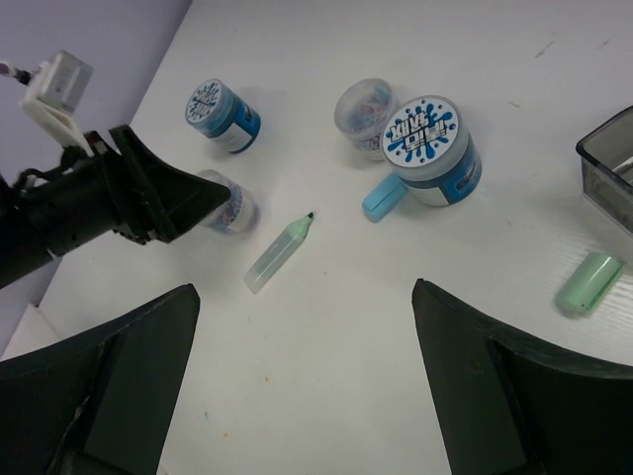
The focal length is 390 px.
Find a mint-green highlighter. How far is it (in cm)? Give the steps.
Location: (293, 237)
Endpoints: (247, 286), (313, 214)
Size in pixels = sqrt((313 - 247)**2 + (286 - 214)**2) = 98 px
Real size ~ 10.7 cm
Distance from the camera = focal length * real size / size in pixels = 390 * 10.7 / 98 = 42.6 cm
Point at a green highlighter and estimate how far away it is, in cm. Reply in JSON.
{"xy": [591, 281], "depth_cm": 24.3}
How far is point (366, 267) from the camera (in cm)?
35.6
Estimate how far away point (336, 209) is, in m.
0.395
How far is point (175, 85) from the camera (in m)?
0.664
